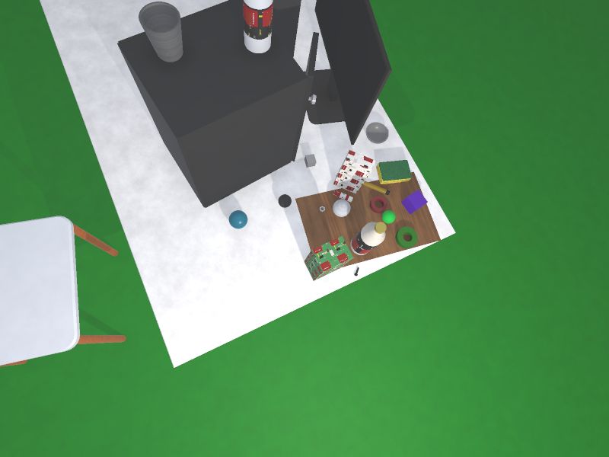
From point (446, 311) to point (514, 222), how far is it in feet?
2.16

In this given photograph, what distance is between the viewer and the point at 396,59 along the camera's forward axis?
7.092 feet

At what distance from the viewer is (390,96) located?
2.08 metres

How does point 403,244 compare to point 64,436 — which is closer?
point 403,244

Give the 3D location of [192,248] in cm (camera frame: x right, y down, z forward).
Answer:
(-33.8, 6.1, 107.9)

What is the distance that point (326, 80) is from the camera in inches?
51.46

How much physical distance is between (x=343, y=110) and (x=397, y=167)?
0.883 feet

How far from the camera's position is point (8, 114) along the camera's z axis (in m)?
1.75

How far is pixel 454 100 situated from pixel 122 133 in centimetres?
182.8

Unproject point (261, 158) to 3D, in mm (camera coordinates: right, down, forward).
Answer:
(-125, -203, 1043)

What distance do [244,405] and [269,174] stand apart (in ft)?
3.27

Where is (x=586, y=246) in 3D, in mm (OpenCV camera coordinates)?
(1546, 98, 1961)

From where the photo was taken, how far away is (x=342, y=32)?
1036mm

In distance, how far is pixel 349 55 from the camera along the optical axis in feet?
3.33

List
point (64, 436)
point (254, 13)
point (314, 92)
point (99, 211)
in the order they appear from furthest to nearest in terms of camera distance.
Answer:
1. point (99, 211)
2. point (64, 436)
3. point (314, 92)
4. point (254, 13)

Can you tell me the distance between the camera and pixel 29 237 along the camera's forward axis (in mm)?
1161

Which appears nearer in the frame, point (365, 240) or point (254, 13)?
point (254, 13)

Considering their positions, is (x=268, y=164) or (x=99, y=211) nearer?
(x=268, y=164)

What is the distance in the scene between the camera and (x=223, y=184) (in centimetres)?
104.6

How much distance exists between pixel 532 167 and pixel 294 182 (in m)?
1.62

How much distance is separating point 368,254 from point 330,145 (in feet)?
1.31

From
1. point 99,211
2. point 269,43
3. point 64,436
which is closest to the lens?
point 269,43

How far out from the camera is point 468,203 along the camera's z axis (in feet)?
6.37
